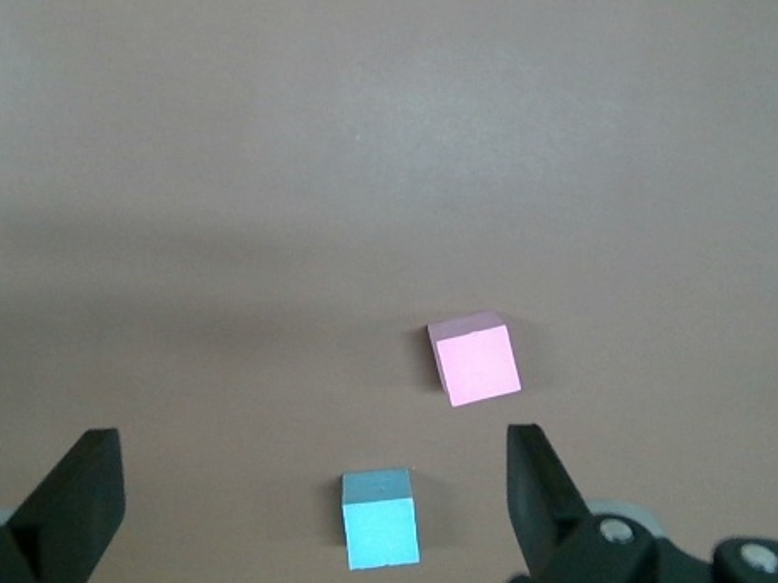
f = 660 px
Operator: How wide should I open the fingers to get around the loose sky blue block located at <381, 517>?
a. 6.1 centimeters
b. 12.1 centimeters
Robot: a
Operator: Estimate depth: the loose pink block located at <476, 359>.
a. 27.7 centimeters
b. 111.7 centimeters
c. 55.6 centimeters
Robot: c
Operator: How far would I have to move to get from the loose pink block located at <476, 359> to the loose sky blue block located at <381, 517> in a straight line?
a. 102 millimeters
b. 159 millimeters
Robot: b
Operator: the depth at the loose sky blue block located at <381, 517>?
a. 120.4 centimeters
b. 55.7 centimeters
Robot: b
